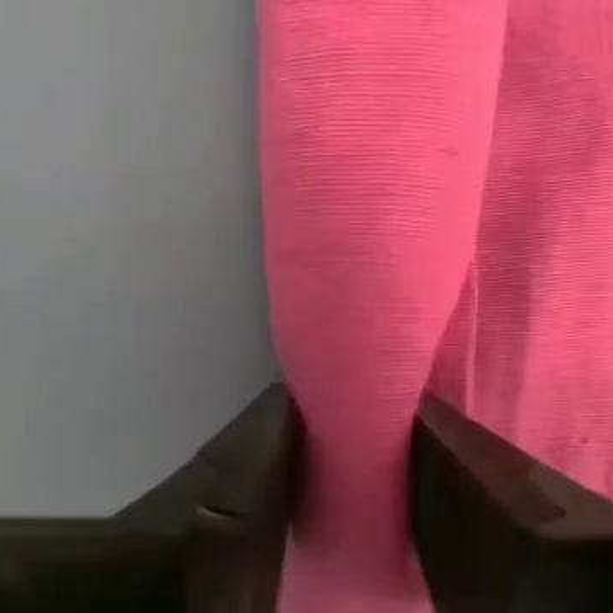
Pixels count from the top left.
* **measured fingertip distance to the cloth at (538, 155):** 61 mm
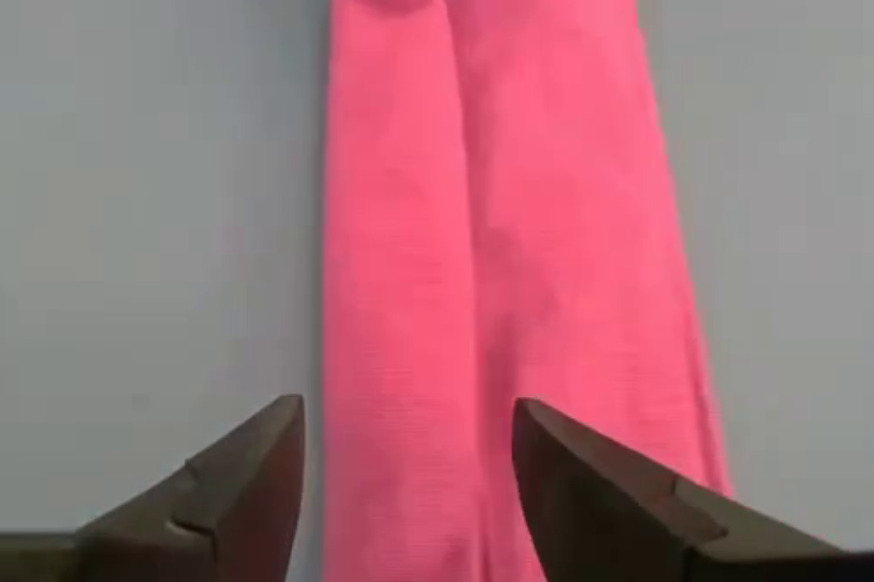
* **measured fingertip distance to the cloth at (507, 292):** 74 mm
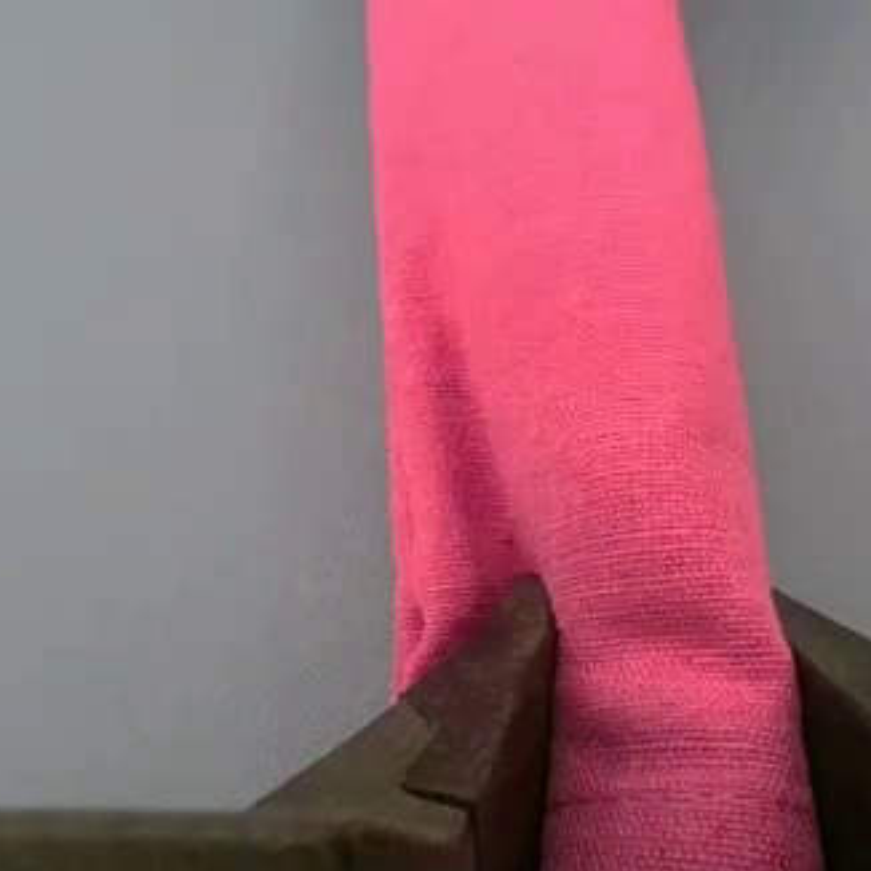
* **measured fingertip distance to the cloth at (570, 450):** 28 mm
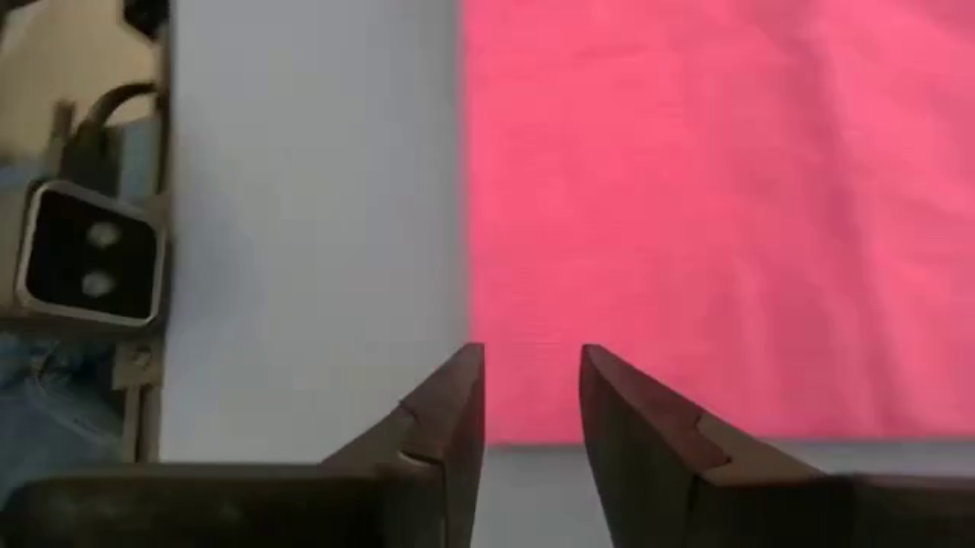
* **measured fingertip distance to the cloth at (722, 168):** 94 mm
